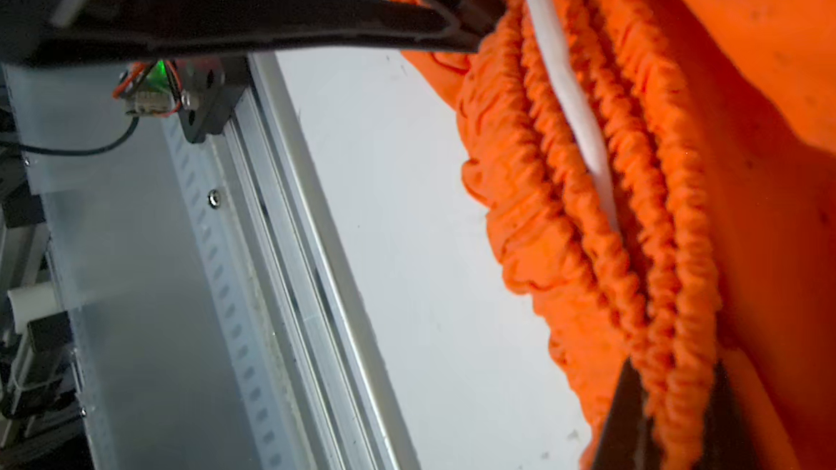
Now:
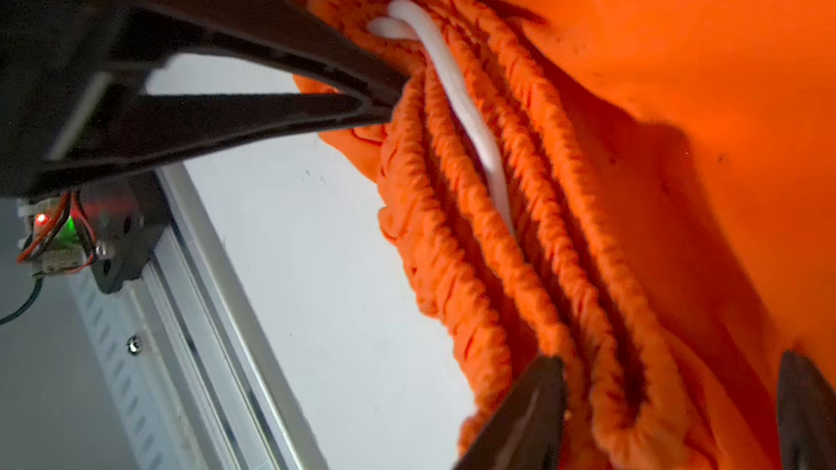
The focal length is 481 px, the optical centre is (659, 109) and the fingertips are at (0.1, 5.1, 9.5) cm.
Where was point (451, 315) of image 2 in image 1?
[552, 317]
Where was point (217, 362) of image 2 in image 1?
[287, 234]
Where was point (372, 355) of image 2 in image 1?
[439, 273]
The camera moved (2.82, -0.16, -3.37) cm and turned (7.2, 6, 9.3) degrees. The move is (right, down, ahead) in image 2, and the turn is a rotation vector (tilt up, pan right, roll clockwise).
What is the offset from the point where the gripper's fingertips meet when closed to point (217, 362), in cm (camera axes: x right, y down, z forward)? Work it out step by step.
In image 1: (287, 234)
Lens distortion: small, but non-square pixels can throw off triangulation
Depth ≈ 23.3 cm
Right of the camera ≈ -21.5 cm
Down from the camera ≈ 11.5 cm
Offset = (right, down, depth) - fingertips = (-21.5, 11.5, 23.3) - (0.1, 5.1, 9.5) = (-21.6, 6.4, 13.8) cm
Would the fingertips close on that exact spot? no
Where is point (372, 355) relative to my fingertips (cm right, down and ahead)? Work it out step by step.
In image 1: (439, 273)
Lens distortion: small, but non-square pixels can throw off triangulation
Depth ≈ 18.7 cm
Right of the camera ≈ -11.2 cm
Down from the camera ≈ 8.9 cm
Offset = (right, down, depth) - fingertips = (-11.2, 8.9, 18.7) - (0.1, 5.1, 9.5) = (-11.3, 3.8, 9.2) cm
Would the fingertips close on that exact spot? no
